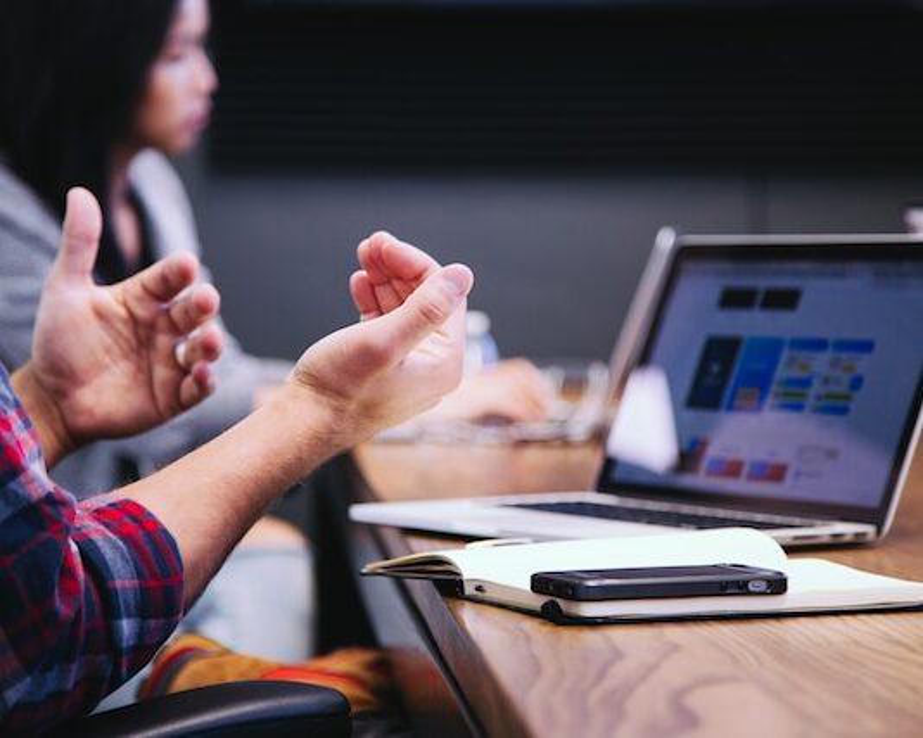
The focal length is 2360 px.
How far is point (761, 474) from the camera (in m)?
1.463
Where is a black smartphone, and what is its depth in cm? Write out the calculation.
Pixel: (659, 583)
Edge pixels: (533, 585), (787, 579)
Span in pixels = √((787 − 533)² + (585 − 579)²) = 254 px
Physical span ≈ 12.1 cm
Distance from the camera = focal length × physical span / span in pixels = 2360 × 12.1 / 254 = 112.4 cm
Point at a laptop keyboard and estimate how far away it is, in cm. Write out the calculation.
Pixel: (643, 514)
Edge pixels: (512, 507), (789, 524)
Span in pixels = √((789 − 512)² + (524 − 507)²) = 278 px
Physical span ≈ 16.9 cm
Distance from the camera = focal length × physical span / span in pixels = 2360 × 16.9 / 278 = 143.5 cm
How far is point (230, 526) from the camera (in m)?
1.252
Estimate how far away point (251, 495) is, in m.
1.262
